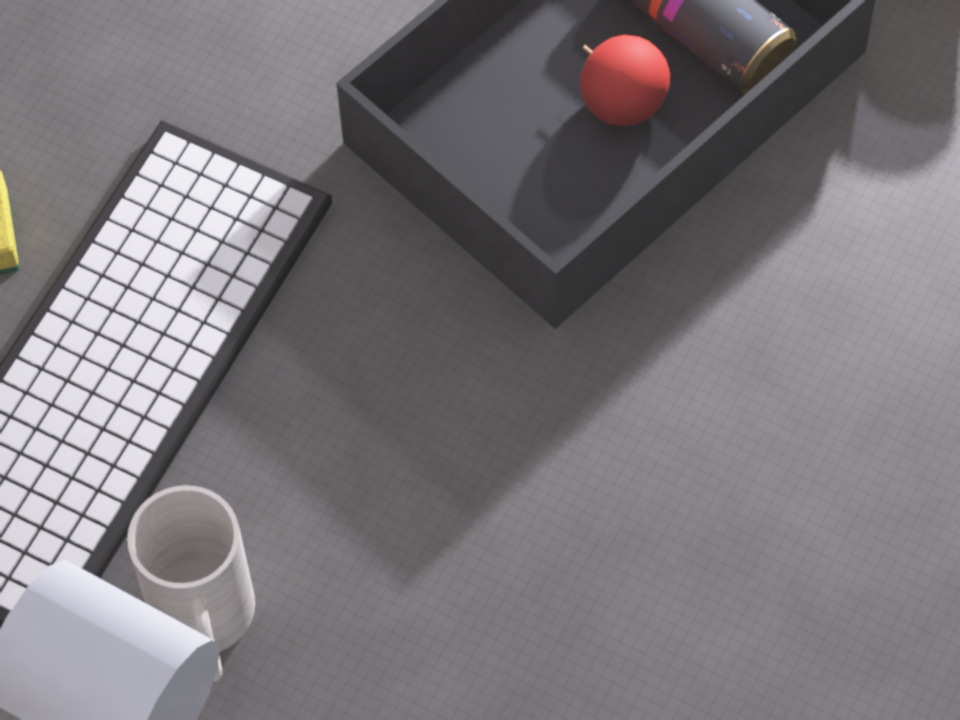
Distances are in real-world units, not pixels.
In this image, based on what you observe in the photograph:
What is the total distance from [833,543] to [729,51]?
34.2 cm

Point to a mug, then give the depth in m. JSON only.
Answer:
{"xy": [190, 552], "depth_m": 1.790}

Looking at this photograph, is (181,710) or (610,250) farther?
(610,250)

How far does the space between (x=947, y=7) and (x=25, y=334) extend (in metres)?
0.663

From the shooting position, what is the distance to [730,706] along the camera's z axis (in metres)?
1.756

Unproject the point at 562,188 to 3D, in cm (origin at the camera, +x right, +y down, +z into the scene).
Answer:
(5.5, -11.4, 191.9)

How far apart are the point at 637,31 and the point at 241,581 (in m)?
0.500

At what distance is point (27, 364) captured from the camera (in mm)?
1851

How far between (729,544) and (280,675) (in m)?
0.290

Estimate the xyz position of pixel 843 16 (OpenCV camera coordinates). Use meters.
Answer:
(0.237, -0.224, 1.892)

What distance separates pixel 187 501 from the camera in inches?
67.87

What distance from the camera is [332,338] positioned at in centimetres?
187.5

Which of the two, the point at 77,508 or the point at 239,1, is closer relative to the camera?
the point at 77,508

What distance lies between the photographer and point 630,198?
1832 mm

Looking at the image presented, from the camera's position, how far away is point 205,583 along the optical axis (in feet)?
5.523

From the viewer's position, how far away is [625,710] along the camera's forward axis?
1756 mm

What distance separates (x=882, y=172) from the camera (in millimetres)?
1924

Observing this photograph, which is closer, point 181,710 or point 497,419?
point 181,710
